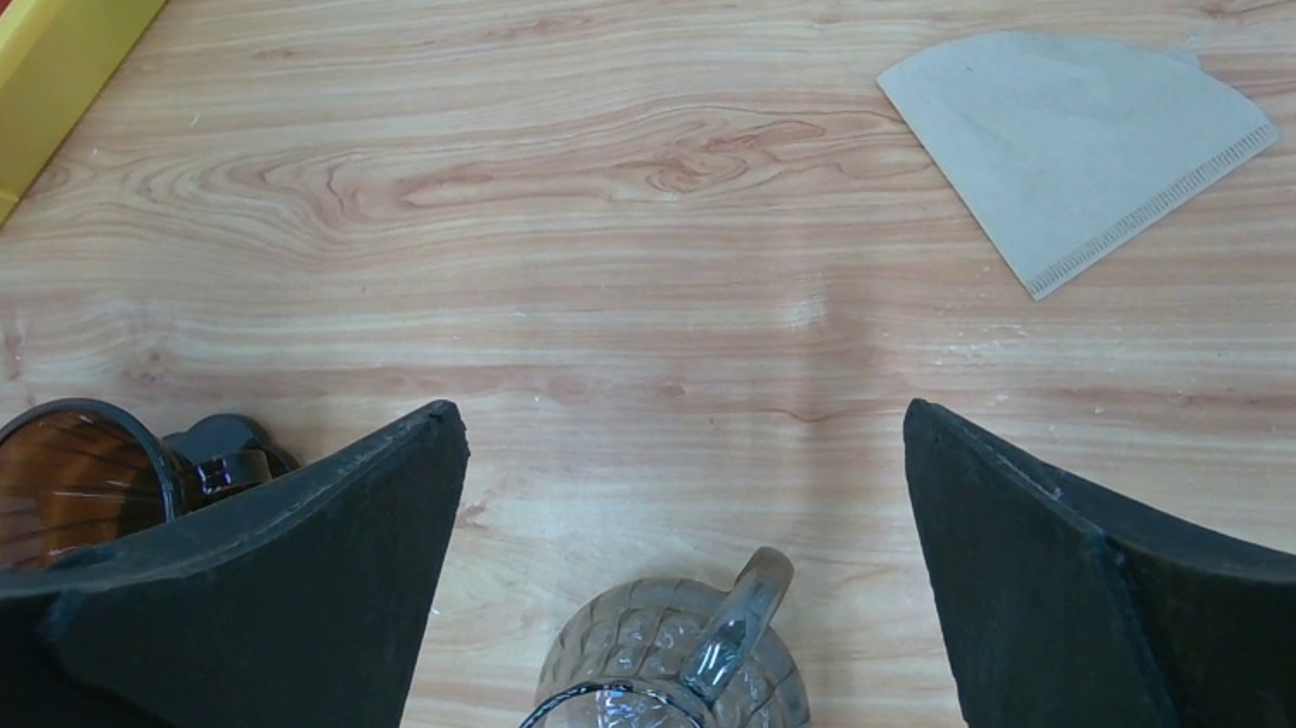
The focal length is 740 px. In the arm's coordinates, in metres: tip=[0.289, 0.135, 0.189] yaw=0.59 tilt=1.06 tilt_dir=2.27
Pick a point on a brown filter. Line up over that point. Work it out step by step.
Brown filter: pixel (68, 490)
Going straight down, the gripper lands at: (750, 441)
Error right in the image: about -0.297 m
Error up in the image: about -0.020 m
Image right, in the arm's axes = (cos(yaw), sin(yaw)) = (cos(0.59), sin(0.59)) = (0.831, 0.556)
Image up, in the arm's axes = (-sin(yaw), cos(yaw)) = (-0.556, 0.831)
Move = error right * image right + error up * image up = -0.297 * (0.831, 0.556) + (-0.020) * (-0.556, 0.831) = (-0.236, -0.182) m
New position = tip + move = (0.289, 0.135) + (-0.236, -0.182) = (0.053, -0.047) m
Distance to move = sqrt((-0.236)^2 + (-0.182)^2) = 0.298 m
Lined up already (within 0.02 m)? 0.298 >= 0.02, so no
